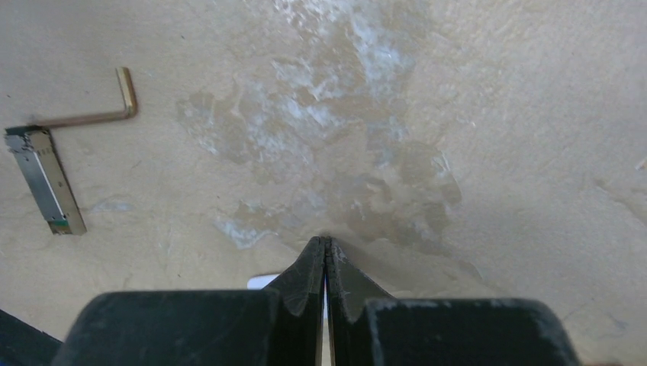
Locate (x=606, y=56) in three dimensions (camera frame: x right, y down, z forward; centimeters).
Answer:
(9.3, -4.4, 11.0)

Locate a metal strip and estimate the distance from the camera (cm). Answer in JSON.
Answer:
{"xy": [46, 179], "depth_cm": 15.9}

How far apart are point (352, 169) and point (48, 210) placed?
156 millimetres

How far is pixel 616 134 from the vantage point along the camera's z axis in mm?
117

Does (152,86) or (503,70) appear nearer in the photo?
(503,70)

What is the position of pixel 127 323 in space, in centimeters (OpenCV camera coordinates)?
(-2.0, 1.3, 3.2)

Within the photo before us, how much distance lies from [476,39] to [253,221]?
0.388ft

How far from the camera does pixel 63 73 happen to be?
0.15 m

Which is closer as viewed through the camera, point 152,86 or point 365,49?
point 365,49

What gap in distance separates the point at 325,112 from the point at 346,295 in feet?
0.25

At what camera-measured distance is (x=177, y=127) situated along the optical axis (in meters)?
0.15

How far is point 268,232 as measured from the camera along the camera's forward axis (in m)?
0.16

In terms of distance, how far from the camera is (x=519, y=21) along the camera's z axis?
111mm

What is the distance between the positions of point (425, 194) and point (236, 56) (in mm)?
95

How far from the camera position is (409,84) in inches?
4.88

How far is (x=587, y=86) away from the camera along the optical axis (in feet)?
0.37

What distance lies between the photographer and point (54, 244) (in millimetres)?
186

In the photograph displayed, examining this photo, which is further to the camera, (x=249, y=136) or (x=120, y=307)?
(x=249, y=136)
